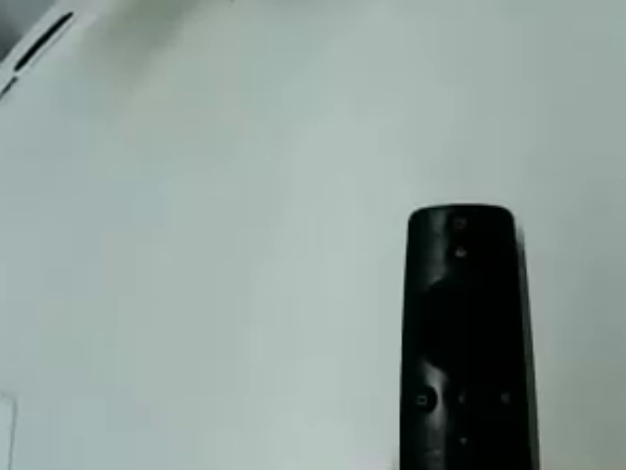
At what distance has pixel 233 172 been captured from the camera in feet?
0.703

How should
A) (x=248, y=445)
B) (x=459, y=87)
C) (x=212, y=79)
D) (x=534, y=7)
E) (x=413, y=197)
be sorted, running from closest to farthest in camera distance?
(x=248, y=445), (x=413, y=197), (x=459, y=87), (x=534, y=7), (x=212, y=79)

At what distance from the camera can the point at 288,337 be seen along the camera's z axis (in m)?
0.159

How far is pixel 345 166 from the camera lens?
7.54 inches

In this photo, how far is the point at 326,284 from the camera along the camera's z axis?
0.539 feet

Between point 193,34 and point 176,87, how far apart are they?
2.79 inches

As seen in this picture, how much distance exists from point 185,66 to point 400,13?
0.500ft

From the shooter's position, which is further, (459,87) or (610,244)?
(459,87)

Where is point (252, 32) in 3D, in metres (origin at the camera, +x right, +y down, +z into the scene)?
(-0.051, -0.137, 0.290)

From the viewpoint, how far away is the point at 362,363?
14.4 centimetres

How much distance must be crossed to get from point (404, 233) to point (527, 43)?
0.130 meters

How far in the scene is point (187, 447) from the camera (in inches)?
5.97

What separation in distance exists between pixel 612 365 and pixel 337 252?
4.16 inches

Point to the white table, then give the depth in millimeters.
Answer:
(197, 301), 182 millimeters

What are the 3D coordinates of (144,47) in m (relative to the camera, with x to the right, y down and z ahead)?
(-0.159, -0.156, 0.349)

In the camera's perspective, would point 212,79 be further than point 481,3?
Yes

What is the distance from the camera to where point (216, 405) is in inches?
6.14

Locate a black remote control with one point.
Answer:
(462,409)

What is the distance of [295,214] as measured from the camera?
18.7 cm
